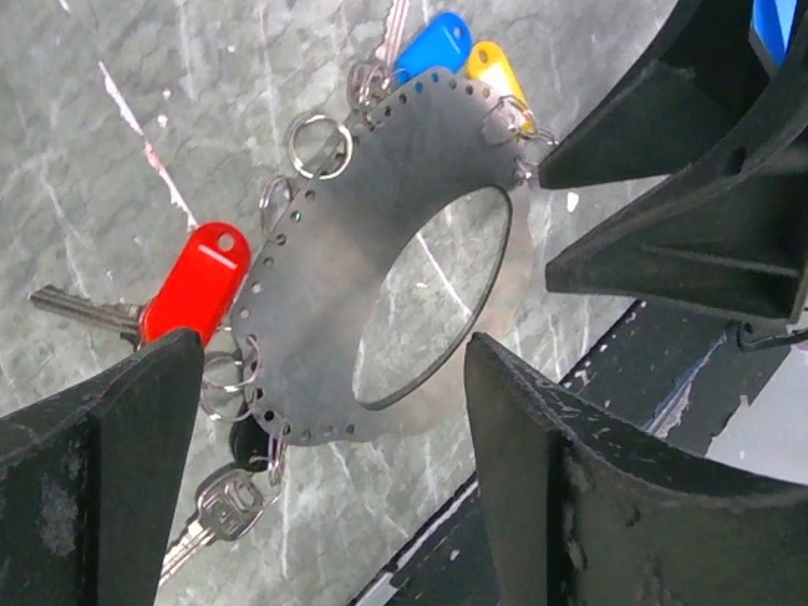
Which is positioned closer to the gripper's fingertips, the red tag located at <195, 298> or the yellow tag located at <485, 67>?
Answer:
the red tag
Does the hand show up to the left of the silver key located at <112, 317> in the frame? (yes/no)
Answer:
no
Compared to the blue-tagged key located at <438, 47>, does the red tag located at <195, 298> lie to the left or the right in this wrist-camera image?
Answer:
left
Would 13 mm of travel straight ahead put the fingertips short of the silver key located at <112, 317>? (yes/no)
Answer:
yes
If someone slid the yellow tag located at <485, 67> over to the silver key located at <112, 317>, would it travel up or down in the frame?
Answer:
down
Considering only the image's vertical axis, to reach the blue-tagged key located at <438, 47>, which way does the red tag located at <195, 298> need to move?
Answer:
up
